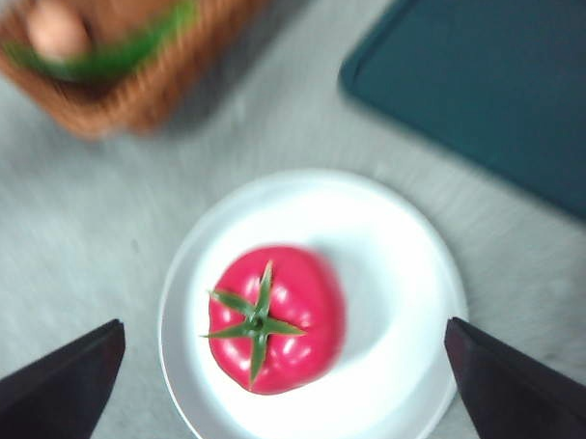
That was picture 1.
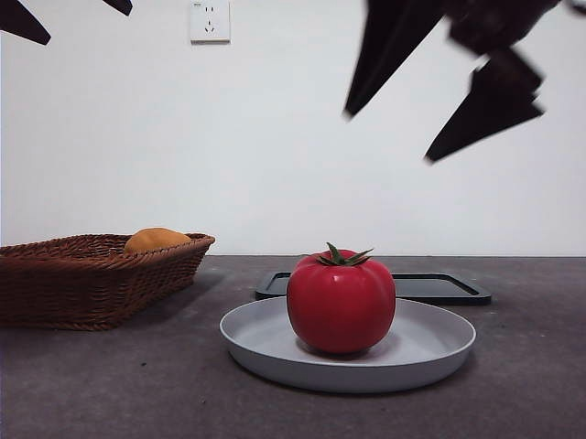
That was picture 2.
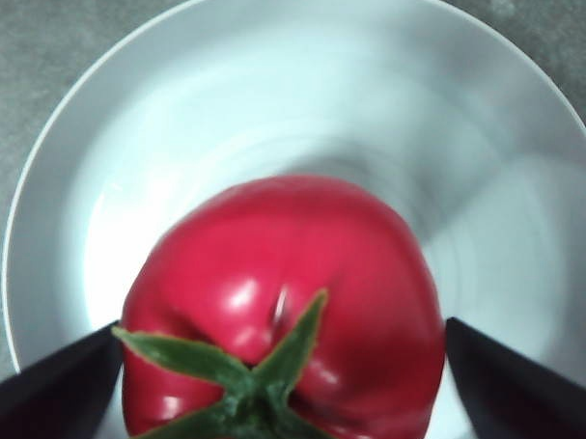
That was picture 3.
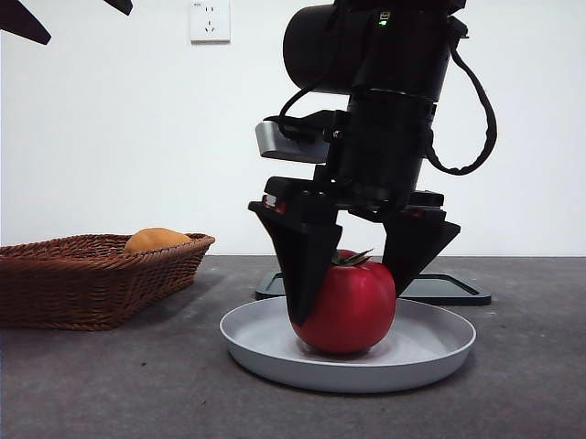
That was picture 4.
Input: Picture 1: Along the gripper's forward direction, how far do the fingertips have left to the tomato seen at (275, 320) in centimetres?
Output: About 8.0 centimeters.
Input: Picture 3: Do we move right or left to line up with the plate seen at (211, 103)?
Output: Looks like left.
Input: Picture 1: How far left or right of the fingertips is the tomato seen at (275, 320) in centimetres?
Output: Around 0.5 centimeters left.
